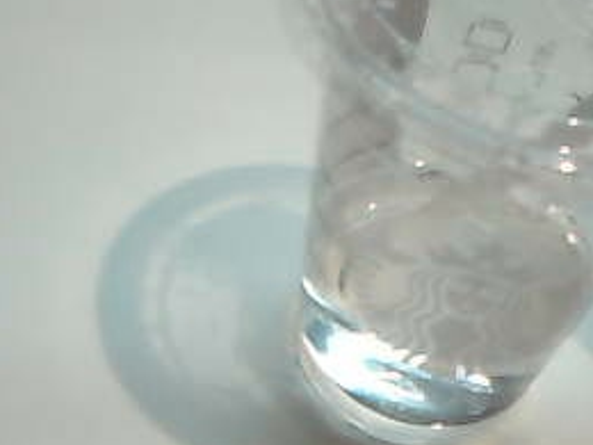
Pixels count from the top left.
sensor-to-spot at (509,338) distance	20.8 centimetres
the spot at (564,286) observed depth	19.6 centimetres
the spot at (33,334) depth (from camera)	25.0 centimetres
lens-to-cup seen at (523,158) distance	16.1 centimetres
